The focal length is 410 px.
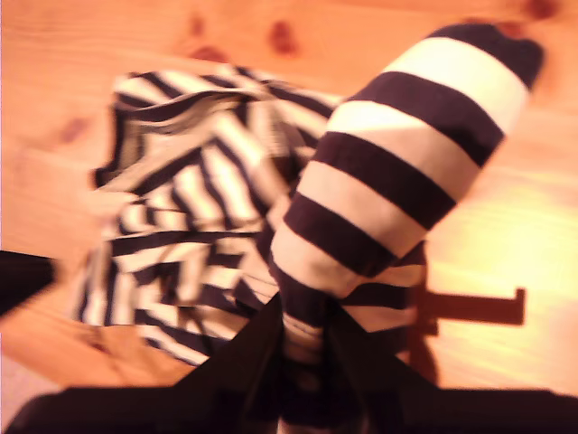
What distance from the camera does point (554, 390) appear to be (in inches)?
8.39

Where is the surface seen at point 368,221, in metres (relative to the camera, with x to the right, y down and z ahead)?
(0.018, 0.001, 0.100)

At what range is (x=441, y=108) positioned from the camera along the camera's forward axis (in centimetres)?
9.4

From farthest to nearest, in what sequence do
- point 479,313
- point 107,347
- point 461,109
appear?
point 107,347 → point 479,313 → point 461,109

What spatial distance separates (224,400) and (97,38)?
0.352m

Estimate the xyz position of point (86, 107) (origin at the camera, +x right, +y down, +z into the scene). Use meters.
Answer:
(-0.168, -0.088, 0.332)

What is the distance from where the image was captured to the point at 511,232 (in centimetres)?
22.4

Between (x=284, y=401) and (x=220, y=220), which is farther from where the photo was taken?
(x=220, y=220)

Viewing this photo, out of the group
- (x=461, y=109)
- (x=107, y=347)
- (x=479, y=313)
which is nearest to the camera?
(x=461, y=109)

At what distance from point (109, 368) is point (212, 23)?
26.5 cm

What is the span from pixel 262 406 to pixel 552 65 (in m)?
0.232

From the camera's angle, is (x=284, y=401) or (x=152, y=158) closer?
(x=284, y=401)

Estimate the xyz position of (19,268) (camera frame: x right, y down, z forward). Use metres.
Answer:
(-0.122, 0.023, 0.183)

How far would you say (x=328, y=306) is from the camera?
10.9cm

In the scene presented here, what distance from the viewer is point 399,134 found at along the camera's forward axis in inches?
3.81

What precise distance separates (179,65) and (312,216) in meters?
0.244

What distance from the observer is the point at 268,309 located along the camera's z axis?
116mm

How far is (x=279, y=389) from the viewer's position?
10.7 centimetres

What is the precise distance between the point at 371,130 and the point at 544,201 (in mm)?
165

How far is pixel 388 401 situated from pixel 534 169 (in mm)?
205

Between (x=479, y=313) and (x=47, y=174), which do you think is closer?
(x=479, y=313)

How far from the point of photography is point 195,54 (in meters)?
0.299

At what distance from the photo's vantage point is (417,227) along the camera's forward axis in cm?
10.2
